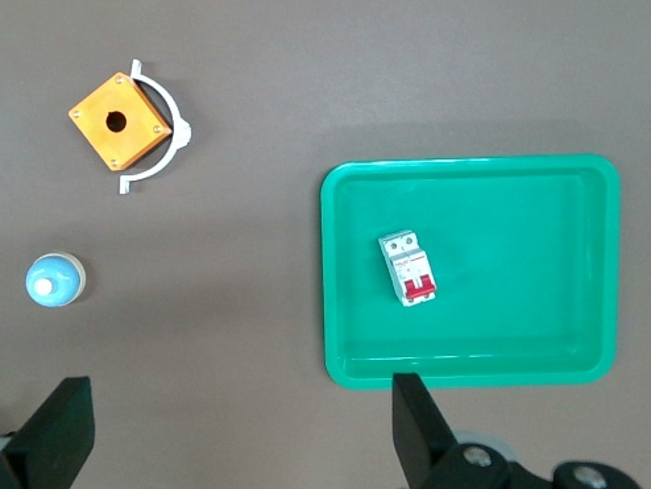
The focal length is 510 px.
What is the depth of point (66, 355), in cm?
61.7
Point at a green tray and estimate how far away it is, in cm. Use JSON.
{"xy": [517, 232], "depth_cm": 59.0}
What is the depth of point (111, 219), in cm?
60.0
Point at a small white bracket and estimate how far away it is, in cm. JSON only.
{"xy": [181, 137], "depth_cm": 57.7}
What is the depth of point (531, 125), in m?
0.579
